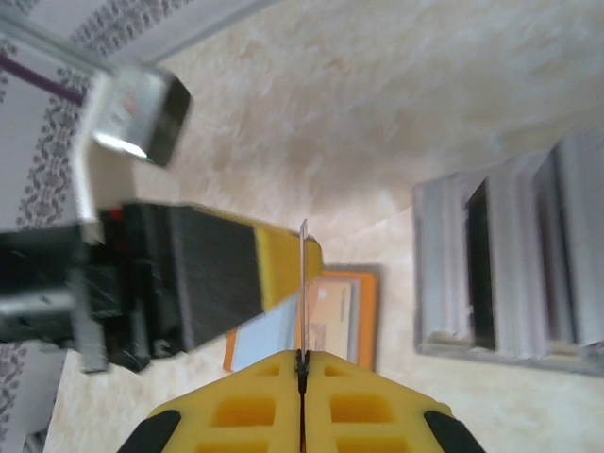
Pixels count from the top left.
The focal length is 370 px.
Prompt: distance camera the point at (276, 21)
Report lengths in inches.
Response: 17.5 in

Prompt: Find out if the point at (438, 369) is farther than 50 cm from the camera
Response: No

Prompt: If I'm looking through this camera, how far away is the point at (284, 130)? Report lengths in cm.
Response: 39.5 cm

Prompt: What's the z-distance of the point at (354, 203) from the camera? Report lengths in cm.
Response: 31.8 cm

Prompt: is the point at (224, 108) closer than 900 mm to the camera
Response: Yes

